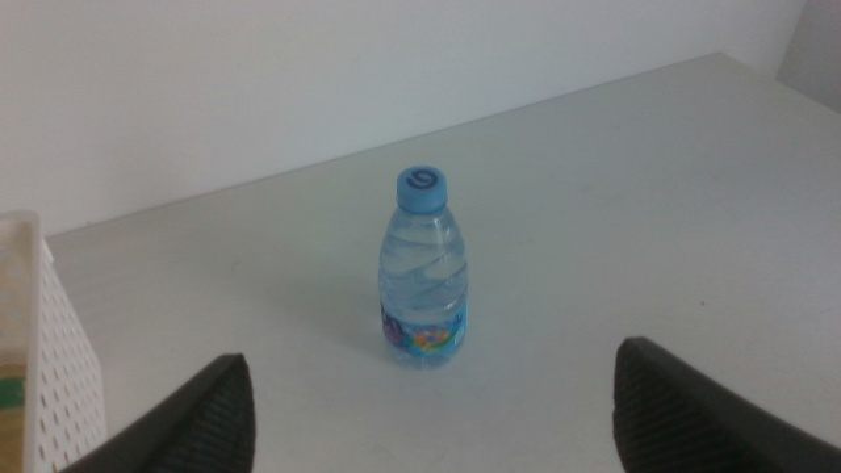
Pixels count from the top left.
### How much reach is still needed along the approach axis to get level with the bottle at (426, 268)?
26.8 centimeters

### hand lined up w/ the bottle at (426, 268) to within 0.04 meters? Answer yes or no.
no

